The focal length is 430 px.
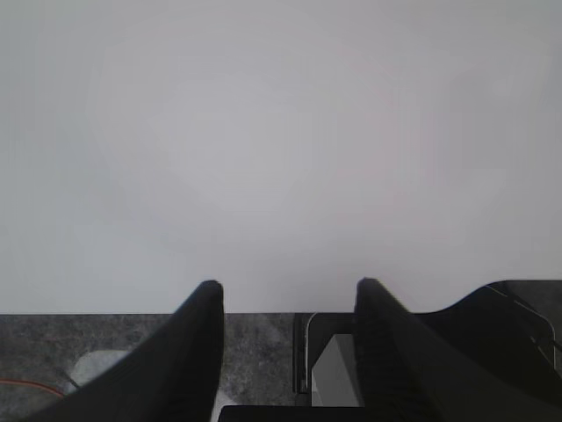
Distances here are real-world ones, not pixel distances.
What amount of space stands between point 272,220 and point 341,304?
8.1 centimetres

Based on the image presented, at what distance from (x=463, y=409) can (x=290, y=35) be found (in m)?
0.310

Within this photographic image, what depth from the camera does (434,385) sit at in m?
0.070

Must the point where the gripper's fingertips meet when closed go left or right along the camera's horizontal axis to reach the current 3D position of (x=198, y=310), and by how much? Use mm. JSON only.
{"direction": "left", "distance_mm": 21}

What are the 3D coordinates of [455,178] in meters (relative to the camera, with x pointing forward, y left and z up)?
(0.326, -0.130, 0.013)

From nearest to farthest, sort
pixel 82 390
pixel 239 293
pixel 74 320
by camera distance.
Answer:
1. pixel 82 390
2. pixel 239 293
3. pixel 74 320

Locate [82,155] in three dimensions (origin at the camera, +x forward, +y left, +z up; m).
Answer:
(0.329, 0.151, 0.031)

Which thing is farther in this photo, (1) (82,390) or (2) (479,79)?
(2) (479,79)

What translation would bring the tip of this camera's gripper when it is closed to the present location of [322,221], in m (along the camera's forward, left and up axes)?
(0.206, -0.028, 0.016)

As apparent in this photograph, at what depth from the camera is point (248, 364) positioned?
110.4 centimetres

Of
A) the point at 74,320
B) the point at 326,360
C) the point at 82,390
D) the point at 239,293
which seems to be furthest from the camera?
the point at 74,320

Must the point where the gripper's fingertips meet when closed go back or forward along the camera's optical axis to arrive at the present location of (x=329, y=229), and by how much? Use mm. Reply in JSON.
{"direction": "forward", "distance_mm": 205}

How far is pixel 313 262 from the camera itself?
1.064 ft

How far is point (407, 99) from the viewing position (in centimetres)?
32.8

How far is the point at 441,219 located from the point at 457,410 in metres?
0.278

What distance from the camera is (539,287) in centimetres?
116.8

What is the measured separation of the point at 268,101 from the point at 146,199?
4.66 inches

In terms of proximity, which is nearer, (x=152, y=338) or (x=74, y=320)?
(x=152, y=338)

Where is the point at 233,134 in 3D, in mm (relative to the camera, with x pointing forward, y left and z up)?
(329, 37, 48)

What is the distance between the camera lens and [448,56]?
1.081ft

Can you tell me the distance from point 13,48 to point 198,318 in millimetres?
334

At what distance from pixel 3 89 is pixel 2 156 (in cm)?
5.1

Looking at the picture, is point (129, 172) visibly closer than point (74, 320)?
Yes

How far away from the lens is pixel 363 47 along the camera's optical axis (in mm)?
331

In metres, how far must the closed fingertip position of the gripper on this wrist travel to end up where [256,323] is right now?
1.030

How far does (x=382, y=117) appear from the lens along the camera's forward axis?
328mm

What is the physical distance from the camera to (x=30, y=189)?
12.93 inches
